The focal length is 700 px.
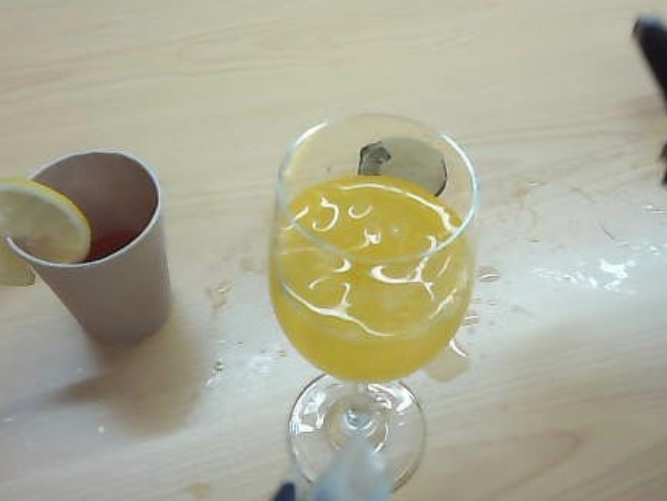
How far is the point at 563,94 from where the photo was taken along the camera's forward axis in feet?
1.797

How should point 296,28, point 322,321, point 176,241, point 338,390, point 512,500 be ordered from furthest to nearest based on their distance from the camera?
1. point 296,28
2. point 176,241
3. point 338,390
4. point 512,500
5. point 322,321

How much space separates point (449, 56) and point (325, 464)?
0.357 metres

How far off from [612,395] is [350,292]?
0.230 meters

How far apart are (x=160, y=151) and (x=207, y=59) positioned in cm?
10.7

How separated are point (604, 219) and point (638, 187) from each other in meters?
0.044

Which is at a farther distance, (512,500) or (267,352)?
(267,352)

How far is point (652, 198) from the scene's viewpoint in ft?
1.585

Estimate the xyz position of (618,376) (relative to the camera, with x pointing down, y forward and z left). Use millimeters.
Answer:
(73, 400, -165)

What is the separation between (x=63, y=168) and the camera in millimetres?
373

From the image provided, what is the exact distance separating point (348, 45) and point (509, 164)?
17.8 cm

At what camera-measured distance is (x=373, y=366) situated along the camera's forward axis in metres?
0.246

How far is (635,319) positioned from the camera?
1.390 feet

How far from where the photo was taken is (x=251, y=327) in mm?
420

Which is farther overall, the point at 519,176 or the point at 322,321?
the point at 519,176

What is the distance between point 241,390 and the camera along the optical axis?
1.297 feet

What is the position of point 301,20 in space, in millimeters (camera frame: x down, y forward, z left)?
(-199, 602, 28)

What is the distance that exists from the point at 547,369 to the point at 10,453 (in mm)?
294

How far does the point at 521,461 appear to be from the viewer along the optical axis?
1.217 ft

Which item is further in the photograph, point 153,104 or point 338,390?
point 153,104

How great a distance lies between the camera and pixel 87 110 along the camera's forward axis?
0.531m

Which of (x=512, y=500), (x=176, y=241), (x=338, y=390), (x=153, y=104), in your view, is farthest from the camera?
(x=153, y=104)

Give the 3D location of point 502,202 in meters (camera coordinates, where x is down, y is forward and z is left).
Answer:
(-0.033, 0.480, -0.118)
